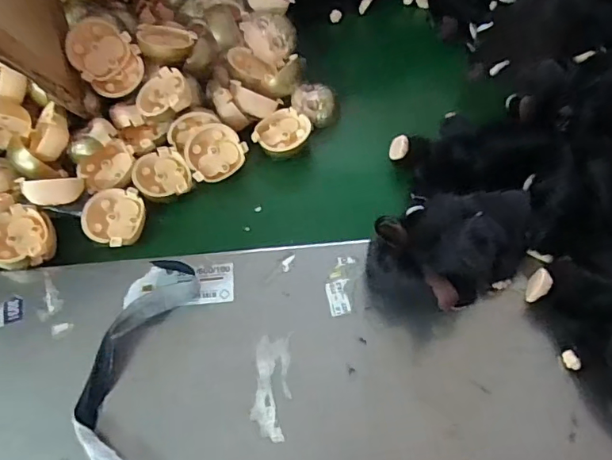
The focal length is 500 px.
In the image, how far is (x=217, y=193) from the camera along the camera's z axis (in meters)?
0.439

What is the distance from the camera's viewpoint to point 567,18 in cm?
40.9

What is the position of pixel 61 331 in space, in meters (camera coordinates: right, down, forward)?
(-0.173, 0.071, 0.357)

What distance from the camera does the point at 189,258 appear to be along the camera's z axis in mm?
380

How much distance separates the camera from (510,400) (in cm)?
32.6

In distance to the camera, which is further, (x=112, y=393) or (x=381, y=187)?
(x=381, y=187)

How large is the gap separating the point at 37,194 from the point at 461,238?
12.60 inches

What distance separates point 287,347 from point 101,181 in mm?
224

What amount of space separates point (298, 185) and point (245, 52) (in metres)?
0.141

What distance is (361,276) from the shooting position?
14.63 inches

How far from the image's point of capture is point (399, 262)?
0.323 m

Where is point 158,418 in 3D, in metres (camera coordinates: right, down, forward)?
(-0.095, 0.121, 0.325)

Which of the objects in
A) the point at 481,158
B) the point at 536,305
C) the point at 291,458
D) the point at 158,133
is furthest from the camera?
the point at 158,133

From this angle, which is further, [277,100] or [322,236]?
[277,100]

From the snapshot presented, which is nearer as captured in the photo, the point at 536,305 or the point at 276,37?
the point at 536,305

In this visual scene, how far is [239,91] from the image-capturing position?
447mm

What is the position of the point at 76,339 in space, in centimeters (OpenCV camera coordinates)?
(-16.1, 7.6, 35.4)

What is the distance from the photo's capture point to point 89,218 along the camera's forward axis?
1.331ft

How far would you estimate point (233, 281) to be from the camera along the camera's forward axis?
0.373 metres

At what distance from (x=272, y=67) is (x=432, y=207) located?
220 mm

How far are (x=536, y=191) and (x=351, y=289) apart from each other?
0.480 ft

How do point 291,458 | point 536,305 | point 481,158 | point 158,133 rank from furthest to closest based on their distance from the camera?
point 158,133, point 481,158, point 536,305, point 291,458
